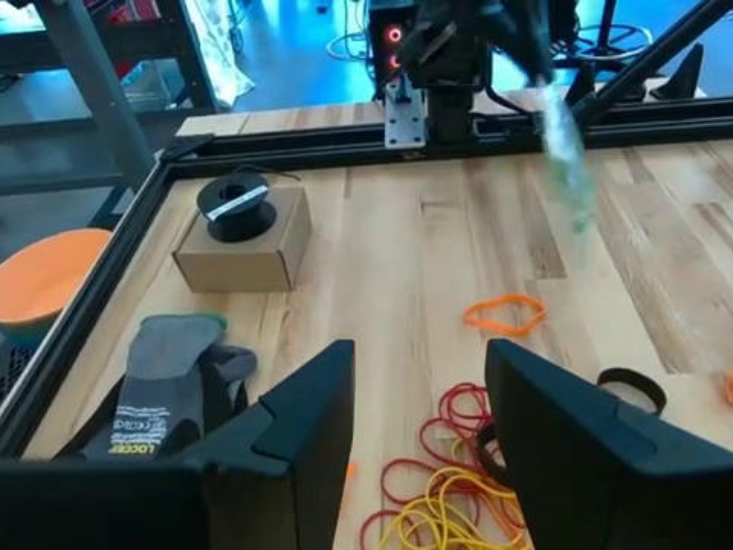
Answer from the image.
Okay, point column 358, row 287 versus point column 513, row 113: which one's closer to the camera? point column 358, row 287
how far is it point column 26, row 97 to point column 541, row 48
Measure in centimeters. 366.2
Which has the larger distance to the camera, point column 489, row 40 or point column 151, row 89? point column 151, row 89
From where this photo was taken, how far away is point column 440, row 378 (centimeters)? 38.7
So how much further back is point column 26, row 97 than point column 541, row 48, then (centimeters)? 274.5
